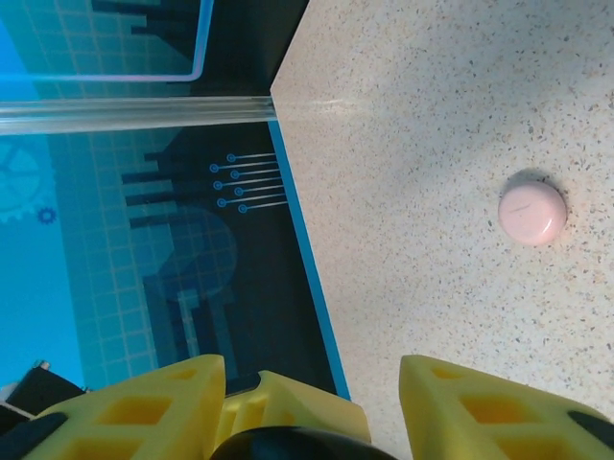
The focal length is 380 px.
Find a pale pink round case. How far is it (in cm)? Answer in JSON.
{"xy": [532, 212], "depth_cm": 27.6}
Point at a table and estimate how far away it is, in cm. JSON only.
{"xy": [384, 249], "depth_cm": 48.8}
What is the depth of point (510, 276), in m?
0.32
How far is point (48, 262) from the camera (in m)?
0.61
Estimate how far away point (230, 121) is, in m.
0.78
